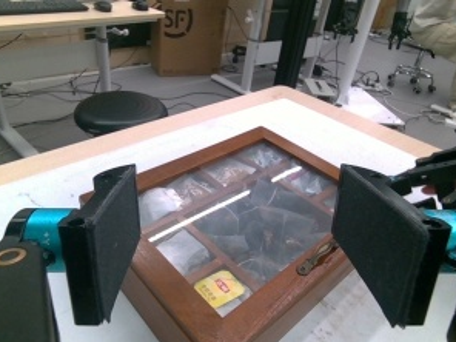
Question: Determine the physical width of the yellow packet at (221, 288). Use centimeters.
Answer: I'd estimate 3.0 cm.

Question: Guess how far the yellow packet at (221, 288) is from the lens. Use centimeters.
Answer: I'd say 25.1 cm.

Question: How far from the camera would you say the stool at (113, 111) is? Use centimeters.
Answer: It's about 108.9 cm away.

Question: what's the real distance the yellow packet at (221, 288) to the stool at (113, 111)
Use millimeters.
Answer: About 949 mm apart.

